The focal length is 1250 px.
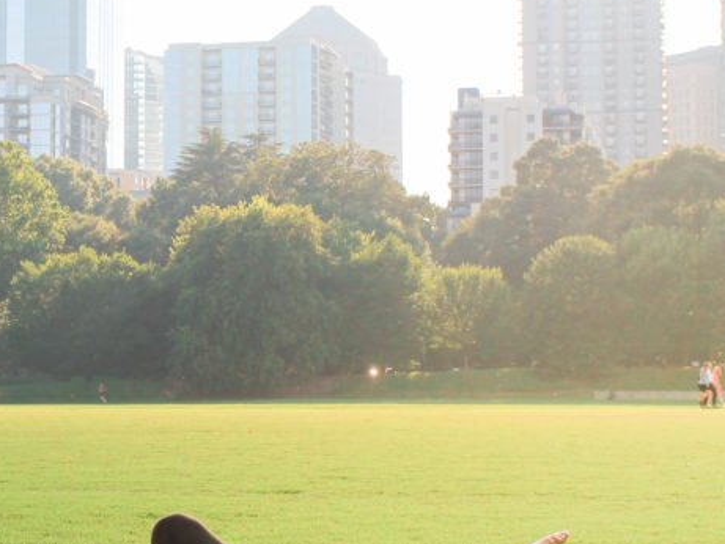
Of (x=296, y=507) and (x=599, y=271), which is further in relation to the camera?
(x=599, y=271)

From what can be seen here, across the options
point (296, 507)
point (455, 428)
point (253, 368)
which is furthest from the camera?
point (253, 368)

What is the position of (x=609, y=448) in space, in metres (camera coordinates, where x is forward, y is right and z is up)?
(19.66, 3.89, -2.79)

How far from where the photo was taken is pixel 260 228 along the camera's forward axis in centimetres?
6447

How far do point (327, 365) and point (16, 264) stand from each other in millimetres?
24608

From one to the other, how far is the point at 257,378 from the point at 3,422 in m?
32.8

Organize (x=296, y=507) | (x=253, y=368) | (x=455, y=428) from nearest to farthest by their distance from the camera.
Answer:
1. (x=296, y=507)
2. (x=455, y=428)
3. (x=253, y=368)

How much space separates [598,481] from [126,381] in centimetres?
5364

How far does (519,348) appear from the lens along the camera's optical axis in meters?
67.5

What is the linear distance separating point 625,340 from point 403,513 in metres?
53.0

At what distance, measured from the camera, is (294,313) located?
62480 millimetres

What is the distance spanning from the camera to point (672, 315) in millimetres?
62450

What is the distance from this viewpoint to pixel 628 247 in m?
64.8

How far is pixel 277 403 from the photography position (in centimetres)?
4896

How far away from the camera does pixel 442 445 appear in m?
20.7

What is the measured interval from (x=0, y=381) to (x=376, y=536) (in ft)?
199

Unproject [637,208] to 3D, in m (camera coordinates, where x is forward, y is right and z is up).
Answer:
(76.78, 16.97, 3.92)

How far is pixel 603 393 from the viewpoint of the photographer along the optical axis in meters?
60.2

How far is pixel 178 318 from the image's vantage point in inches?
2504

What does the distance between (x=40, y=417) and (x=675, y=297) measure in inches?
1514

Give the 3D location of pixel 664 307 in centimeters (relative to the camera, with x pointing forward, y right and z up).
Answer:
(6264, 1518, -178)

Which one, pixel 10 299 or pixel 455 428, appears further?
pixel 10 299

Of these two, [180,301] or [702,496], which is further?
[180,301]
